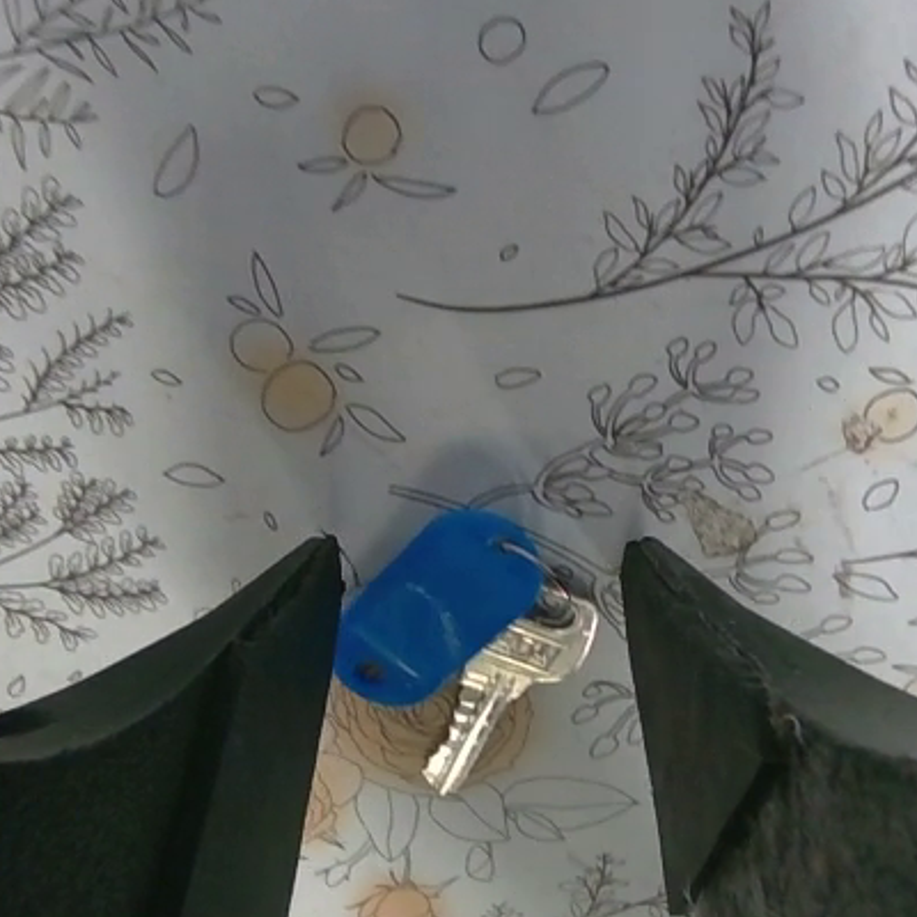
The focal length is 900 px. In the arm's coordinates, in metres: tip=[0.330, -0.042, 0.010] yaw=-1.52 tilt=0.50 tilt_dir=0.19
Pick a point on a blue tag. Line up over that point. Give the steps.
Blue tag: pixel (457, 585)
Spot straight below the gripper: (482, 557)
Error right in the image ≈ -0.004 m
Error up in the image ≈ -0.004 m
Image right, in the arm's axes = (cos(yaw), sin(yaw)) = (cos(-1.52), sin(-1.52)) = (0.051, -0.999)
Image up, in the arm's axes = (-sin(yaw), cos(yaw)) = (0.999, 0.051)
Move = error right * image right + error up * image up = -0.004 * (0.051, -0.999) + (-0.004) * (0.999, 0.051) = (-0.004, 0.004) m
Target = tip + move = (0.330, -0.042) + (-0.004, 0.004) = (0.326, -0.038) m
Length of the move = sqrt((-0.004)^2 + 0.004^2) = 0.006 m
Already lined up (within 0.02 m)? 0.006 < 0.02, so yes
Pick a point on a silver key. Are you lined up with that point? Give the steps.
Silver key: pixel (542, 647)
Spot straight below the gripper: (482, 557)
Error right in the image ≈ 0.010 m
Error up in the image ≈ -0.021 m
Image right, in the arm's axes = (cos(yaw), sin(yaw)) = (cos(-1.52), sin(-1.52)) = (0.051, -0.999)
Image up, in the arm's axes = (-sin(yaw), cos(yaw)) = (0.999, 0.051)
Move = error right * image right + error up * image up = 0.010 * (0.051, -0.999) + (-0.021) * (0.999, 0.051) = (-0.020, -0.011) m
Target = tip + move = (0.330, -0.042) + (-0.020, -0.011) = (0.310, -0.053) m
Length of the move = sqrt((-0.020)^2 + (-0.011)^2) = 0.023 m
Lined up (within 0.02 m)? 0.023 >= 0.02, so no
